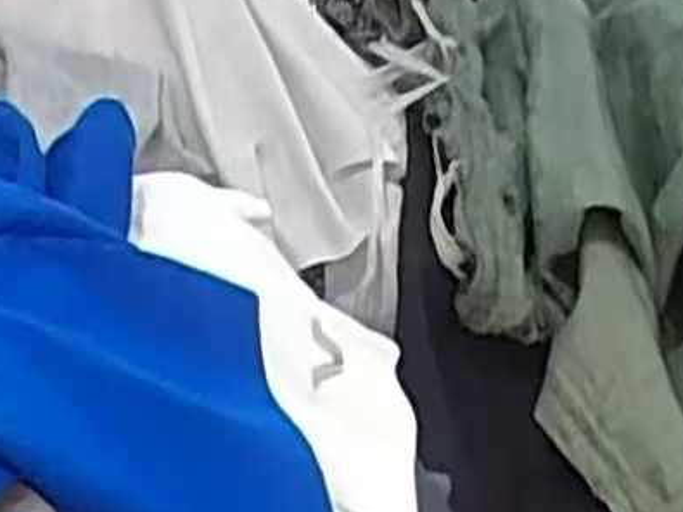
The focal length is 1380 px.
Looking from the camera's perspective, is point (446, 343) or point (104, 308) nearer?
point (104, 308)

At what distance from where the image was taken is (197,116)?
1.11m

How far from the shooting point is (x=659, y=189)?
1172mm

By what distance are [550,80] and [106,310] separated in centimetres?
72.7

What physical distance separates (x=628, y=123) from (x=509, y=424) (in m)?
0.32

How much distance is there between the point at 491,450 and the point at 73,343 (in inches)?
22.46

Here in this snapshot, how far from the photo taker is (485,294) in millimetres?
1132

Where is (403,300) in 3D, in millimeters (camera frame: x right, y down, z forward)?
(52, 37, 1148)

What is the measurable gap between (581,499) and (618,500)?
0.07m

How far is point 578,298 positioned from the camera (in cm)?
112.7

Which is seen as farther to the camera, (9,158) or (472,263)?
(472,263)

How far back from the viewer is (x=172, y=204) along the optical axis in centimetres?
83.7

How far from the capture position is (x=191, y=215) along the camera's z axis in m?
0.84

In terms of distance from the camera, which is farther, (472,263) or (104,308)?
(472,263)

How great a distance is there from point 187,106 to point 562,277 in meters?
0.34

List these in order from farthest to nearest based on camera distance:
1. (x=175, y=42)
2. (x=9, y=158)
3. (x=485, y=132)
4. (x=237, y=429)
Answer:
(x=485, y=132)
(x=175, y=42)
(x=9, y=158)
(x=237, y=429)

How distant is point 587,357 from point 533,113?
0.26 m

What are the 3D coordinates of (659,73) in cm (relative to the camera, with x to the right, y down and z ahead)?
(30.3, -17.3, 130.4)

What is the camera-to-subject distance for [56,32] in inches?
59.46

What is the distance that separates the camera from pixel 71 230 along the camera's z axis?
679mm

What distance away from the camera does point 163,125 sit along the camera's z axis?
1.08 metres

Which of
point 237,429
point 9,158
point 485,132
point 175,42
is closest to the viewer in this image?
point 237,429

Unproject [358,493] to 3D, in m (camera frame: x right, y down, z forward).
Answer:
(0.009, 0.129, 0.751)
